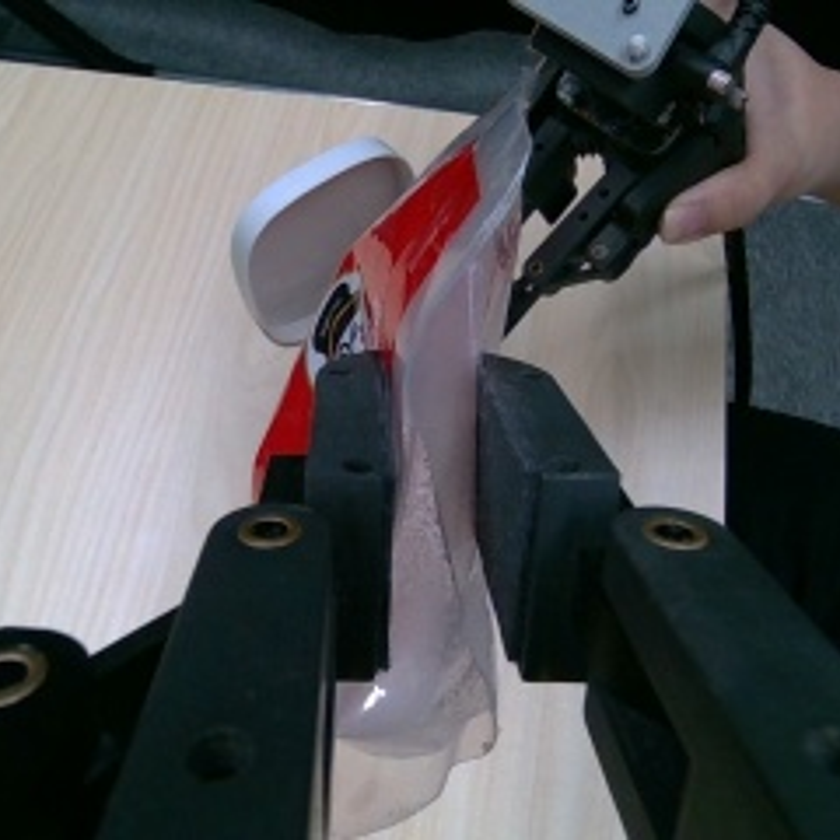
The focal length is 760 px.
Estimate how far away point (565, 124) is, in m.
0.259
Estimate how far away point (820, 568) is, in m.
0.444
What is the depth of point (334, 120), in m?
0.507
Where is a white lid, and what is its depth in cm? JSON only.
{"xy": [313, 211], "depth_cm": 25.9}
